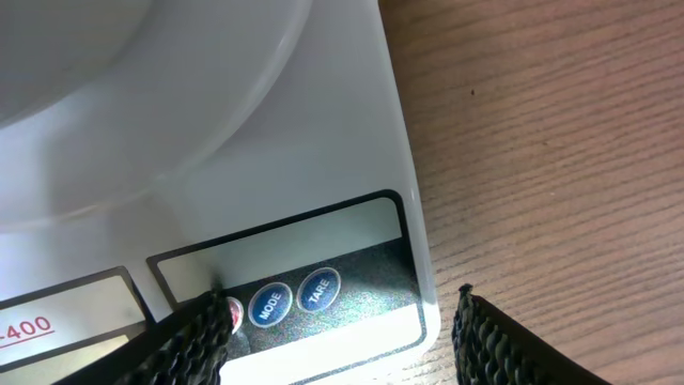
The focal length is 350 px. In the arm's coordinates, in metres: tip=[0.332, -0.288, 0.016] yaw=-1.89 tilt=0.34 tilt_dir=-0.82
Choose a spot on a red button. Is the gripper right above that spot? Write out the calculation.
Red button: pixel (235, 312)
Where the gripper would land: (337, 305)
Offset right in the image ≈ -0.028 m
Offset up in the image ≈ 0.000 m
Image right, in the arm's axes = (cos(yaw), sin(yaw)) = (cos(-1.89), sin(-1.89)) = (-0.314, -0.949)
Image up, in the arm's axes = (-sin(yaw), cos(yaw)) = (0.949, -0.314)
Move = offset right × image right + offset up × image up = -0.028 × (-0.314, -0.949) + 0.000 × (0.949, -0.314) = (0.009, 0.027) m
Target = tip + move = (0.332, -0.288) + (0.009, 0.027) = (0.341, -0.261) m
Distance to move = √(0.009² + 0.027²) = 0.028 m
Lined up (within 0.02 m)? 0.028 ≥ 0.02, so no
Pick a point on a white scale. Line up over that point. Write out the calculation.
White scale: pixel (353, 139)
Where the gripper would land: (337, 305)
Offset right in the image ≈ 0.003 m
Offset up in the image ≈ 0.048 m
Image right, in the arm's axes = (cos(yaw), sin(yaw)) = (cos(-1.89), sin(-1.89)) = (-0.314, -0.949)
Image up, in the arm's axes = (-sin(yaw), cos(yaw)) = (0.949, -0.314)
Move = offset right × image right + offset up × image up = 0.003 × (-0.314, -0.949) + 0.048 × (0.949, -0.314) = (0.045, -0.018) m
Target = tip + move = (0.332, -0.288) + (0.045, -0.018) = (0.377, -0.306) m
Distance to move = √(0.045² + (-0.018)²) = 0.048 m
Lined up to begin with (within 0.02 m)? 0.048 ≥ 0.02, so no
